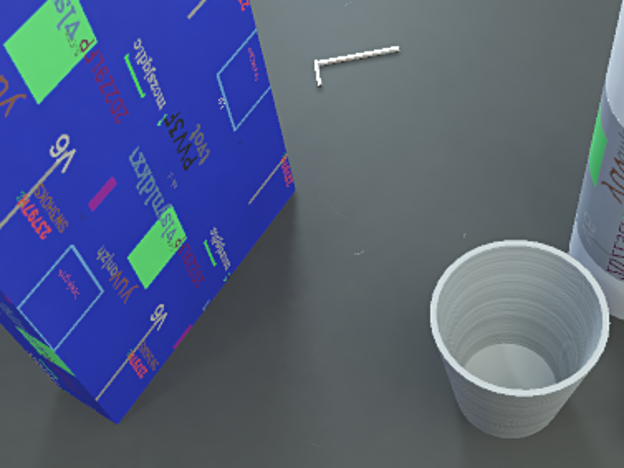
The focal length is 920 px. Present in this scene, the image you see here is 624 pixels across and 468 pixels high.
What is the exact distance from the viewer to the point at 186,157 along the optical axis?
48.4cm

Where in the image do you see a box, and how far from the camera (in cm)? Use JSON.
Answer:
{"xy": [67, 85], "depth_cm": 38.2}

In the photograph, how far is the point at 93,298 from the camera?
1.522ft

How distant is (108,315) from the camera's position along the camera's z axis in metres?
0.48

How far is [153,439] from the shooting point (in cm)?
53.4

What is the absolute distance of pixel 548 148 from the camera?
609 millimetres

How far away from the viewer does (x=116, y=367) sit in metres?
0.51

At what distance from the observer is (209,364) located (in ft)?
1.82

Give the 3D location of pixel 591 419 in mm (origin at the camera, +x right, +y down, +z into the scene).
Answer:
(154, 103, 508)

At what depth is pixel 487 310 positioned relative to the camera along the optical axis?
0.51 metres
